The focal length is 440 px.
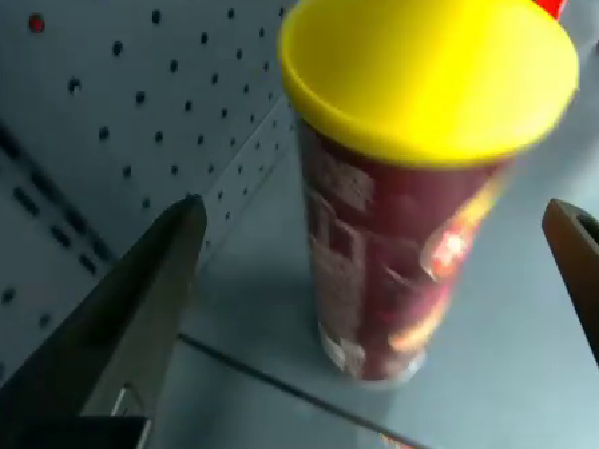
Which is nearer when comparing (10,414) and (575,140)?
(10,414)

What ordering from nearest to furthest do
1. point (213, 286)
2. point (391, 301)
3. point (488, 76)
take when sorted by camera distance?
point (488, 76)
point (391, 301)
point (213, 286)

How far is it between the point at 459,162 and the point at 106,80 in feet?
0.533

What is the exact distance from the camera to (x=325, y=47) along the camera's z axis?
10.4 centimetres

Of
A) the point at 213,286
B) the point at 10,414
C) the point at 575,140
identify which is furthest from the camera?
the point at 575,140

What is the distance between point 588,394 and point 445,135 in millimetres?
236

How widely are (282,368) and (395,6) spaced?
0.716 ft

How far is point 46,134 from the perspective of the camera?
0.182m

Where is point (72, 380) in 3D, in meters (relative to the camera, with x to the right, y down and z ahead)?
(-0.036, 0.025, 0.075)

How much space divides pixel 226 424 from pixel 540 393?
18.4 cm

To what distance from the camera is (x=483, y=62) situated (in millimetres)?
98

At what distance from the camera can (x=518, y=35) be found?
10.2cm

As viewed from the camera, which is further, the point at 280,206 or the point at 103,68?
the point at 280,206

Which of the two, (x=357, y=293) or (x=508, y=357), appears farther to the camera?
(x=508, y=357)

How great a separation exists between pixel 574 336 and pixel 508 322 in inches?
1.59

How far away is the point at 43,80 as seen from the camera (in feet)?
0.570

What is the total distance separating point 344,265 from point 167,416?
17.2 cm

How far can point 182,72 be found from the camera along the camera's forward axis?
23.7cm

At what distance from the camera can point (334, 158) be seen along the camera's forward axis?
109mm

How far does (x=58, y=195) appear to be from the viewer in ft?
0.639

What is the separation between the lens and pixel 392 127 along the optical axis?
9.3 centimetres

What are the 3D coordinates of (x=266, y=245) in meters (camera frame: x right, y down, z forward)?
(-0.022, 0.015, 0.322)

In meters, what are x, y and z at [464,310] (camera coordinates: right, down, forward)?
(0.108, 0.057, 0.279)
